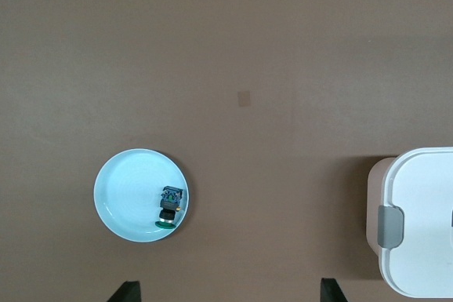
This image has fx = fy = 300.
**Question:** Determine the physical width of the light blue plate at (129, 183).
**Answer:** The real width of the light blue plate at (129, 183) is roughly 18.5 cm.

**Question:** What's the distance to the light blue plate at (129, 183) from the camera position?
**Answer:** From the viewpoint of this photo, the light blue plate at (129, 183) is 60.6 cm away.

